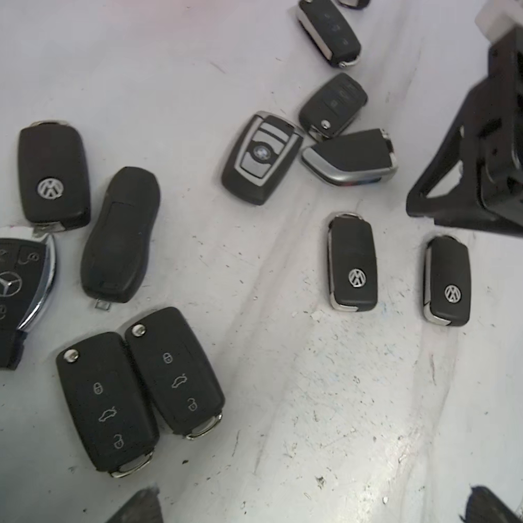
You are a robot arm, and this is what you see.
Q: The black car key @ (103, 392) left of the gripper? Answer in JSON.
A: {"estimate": true}
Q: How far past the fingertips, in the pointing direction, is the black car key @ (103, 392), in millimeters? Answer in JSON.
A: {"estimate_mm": 76}
